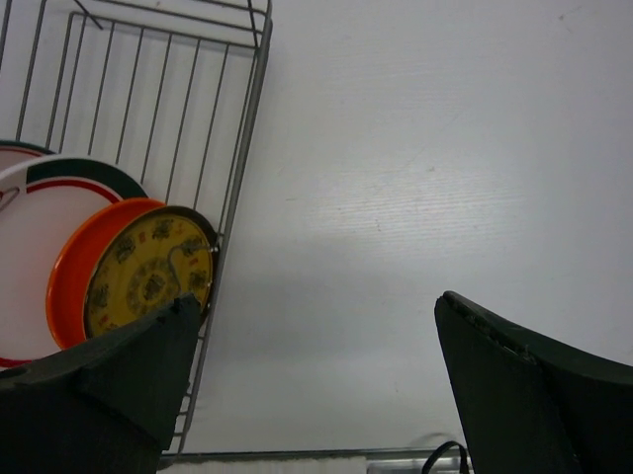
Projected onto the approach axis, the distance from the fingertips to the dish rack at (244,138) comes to 26.1 centimeters.
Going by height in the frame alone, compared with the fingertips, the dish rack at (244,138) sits higher.
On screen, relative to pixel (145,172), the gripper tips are lower.
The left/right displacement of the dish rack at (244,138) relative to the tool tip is 7.4 centimeters left.
